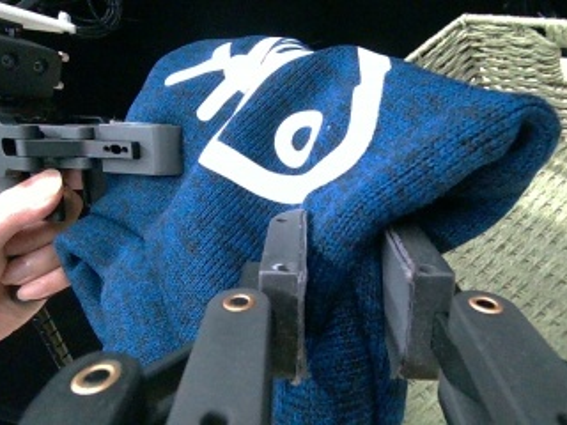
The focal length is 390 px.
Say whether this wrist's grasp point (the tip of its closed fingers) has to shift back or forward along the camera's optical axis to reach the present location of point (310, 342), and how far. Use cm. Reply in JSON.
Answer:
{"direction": "back", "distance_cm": 2.0}

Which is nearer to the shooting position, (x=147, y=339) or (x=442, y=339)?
(x=442, y=339)

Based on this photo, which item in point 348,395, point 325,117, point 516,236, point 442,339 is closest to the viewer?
point 442,339

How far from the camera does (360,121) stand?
11.5 centimetres

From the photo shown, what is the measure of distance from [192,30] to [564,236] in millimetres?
784

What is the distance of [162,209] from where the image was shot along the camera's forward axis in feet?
0.603

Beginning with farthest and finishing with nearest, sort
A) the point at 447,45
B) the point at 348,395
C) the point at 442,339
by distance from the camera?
the point at 447,45 > the point at 348,395 > the point at 442,339

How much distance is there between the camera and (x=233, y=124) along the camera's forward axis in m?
0.154

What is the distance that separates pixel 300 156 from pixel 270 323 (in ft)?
0.251

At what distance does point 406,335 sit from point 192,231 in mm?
82

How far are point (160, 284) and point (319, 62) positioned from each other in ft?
0.340

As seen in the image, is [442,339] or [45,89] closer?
[442,339]

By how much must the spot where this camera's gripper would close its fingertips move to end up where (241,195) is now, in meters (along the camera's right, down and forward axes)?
(-0.028, -0.012, 0.025)

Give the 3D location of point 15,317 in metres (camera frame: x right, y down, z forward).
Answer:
(-0.163, 0.064, 0.241)

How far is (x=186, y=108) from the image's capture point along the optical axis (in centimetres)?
19.2

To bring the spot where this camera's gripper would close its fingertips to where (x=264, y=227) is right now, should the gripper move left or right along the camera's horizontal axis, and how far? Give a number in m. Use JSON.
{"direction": "left", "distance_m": 0.020}

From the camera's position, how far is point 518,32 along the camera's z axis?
0.973 ft

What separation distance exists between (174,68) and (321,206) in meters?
0.146

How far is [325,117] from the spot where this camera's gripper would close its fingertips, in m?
0.043

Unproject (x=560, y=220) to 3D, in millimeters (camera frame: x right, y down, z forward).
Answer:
(214, 6, 286)

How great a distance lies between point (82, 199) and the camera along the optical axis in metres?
0.216

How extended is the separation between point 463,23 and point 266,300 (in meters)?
0.360

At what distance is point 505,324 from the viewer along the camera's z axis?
6.1cm

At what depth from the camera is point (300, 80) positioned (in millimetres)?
145

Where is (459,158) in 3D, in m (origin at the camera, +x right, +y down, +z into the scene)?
(0.038, -0.012, 0.081)

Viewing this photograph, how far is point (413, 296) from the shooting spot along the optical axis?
0.073 meters

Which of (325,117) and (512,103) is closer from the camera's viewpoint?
(512,103)
